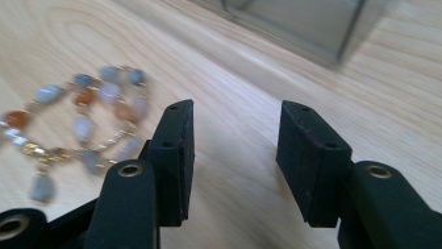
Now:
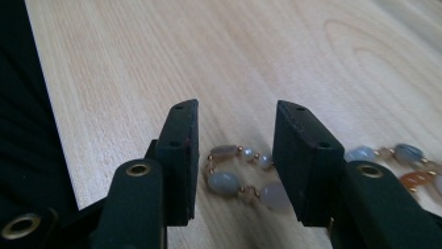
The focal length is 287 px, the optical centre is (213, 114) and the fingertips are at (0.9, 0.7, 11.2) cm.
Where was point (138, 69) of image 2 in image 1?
out of view
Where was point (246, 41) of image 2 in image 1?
out of view
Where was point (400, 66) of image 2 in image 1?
[96, 25]
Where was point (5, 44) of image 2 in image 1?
out of view
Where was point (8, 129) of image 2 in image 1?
out of view
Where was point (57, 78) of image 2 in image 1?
out of view
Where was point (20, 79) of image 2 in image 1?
out of view
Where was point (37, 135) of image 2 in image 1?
out of view
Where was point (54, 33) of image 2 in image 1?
out of view
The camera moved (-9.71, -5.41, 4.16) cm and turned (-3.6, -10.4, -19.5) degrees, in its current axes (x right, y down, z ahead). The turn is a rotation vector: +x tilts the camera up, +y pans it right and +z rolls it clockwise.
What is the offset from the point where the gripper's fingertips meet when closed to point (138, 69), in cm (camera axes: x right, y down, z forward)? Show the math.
Match in image 1: out of view, so can't triangulate
Depth ≈ 14.0 cm
Right of the camera = (x - centre x) × depth / focal length = (138 - 213) × 14.0 / 287 = -3.7 cm
Down from the camera = (y - centre y) × depth / focal length = (69 - 114) × 14.0 / 287 = -2.2 cm
From the fingertips = (right, down, depth) - fingertips = (-3.7, -2.2, 14.0) - (0.9, 0.7, 11.2) = (-4.6, -2.9, 2.8) cm
Between the fingers? no
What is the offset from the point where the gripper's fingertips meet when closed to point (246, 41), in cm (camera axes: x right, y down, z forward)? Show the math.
Match in image 1: out of view, so can't triangulate
Depth ≈ 14.1 cm
Right of the camera = (x - centre x) × depth / focal length = (246 - 213) × 14.1 / 287 = 1.6 cm
Down from the camera = (y - centre y) × depth / focal length = (41 - 114) × 14.1 / 287 = -3.6 cm
From the fingertips = (right, down, depth) - fingertips = (1.6, -3.6, 14.1) - (0.9, 0.7, 11.2) = (0.7, -4.3, 2.9) cm
Between the fingers? no
